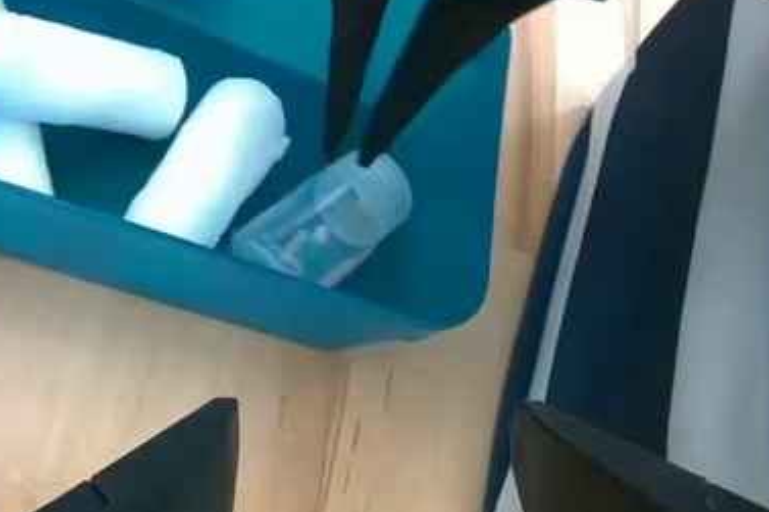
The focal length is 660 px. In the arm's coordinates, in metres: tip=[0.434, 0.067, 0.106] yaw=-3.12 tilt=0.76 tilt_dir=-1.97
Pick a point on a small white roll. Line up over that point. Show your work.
Small white roll: at (229, 145)
Where the gripper would land: (226, 471)
Error right in the picture ≈ -0.011 m
Error up in the picture ≈ 0.101 m
Picture right, in the arm's axes = (cos(yaw), sin(yaw)) = (cos(-3.12), sin(-3.12)) = (-1.000, -0.022)
Picture up, in the arm's axes = (-sin(yaw), cos(yaw)) = (0.022, -1.000)
Move = error right * picture right + error up * picture up = -0.011 * (-1.000, -0.022) + 0.101 * (0.022, -1.000) = (0.013, -0.101) m
New position = tip + move = (0.434, 0.067) + (0.013, -0.101) = (0.447, -0.034) m
Distance to move = sqrt(0.013^2 + (-0.101)^2) = 0.102 m
Lined up before moving (within 0.02 m)? 0.102 >= 0.02, so no
